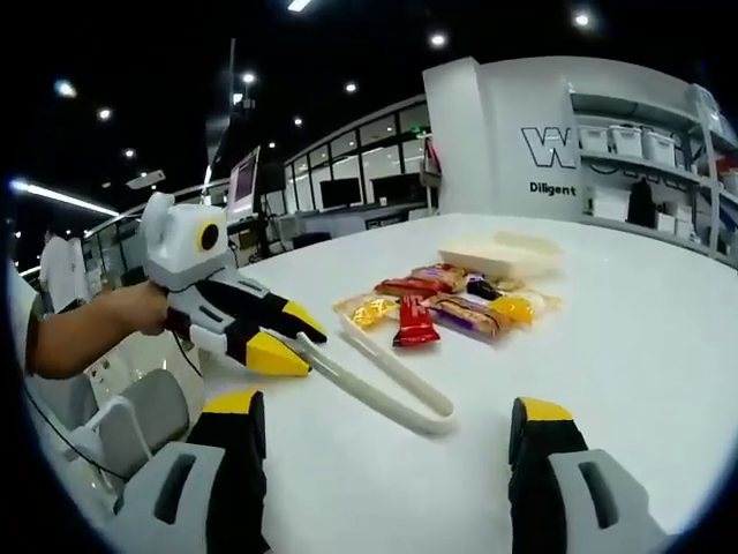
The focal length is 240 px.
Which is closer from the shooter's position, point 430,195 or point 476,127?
point 476,127

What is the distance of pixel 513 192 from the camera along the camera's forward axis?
90.24 inches

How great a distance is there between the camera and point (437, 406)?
0.134 m

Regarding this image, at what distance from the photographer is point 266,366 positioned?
0.163 meters

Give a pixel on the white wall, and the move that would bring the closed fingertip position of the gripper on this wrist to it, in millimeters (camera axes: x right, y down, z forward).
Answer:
(507, 127), offset (1384, -1868, 1886)

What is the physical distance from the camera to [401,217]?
2.468 m

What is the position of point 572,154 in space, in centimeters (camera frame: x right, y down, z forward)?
(196.3, -140.5, 164.9)

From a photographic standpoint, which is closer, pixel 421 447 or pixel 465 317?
pixel 421 447

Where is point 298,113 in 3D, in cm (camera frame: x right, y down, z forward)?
(-155.4, -321.4, 339.4)

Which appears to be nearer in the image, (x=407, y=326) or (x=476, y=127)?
(x=407, y=326)

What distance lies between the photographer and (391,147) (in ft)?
11.879

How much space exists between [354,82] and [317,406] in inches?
156.64

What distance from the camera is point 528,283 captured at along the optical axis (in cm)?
28.4

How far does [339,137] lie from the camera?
13.989 feet

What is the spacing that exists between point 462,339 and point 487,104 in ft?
9.661

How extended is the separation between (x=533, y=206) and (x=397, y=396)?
2.802 m

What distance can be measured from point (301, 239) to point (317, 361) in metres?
2.812

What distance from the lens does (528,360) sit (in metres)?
0.155
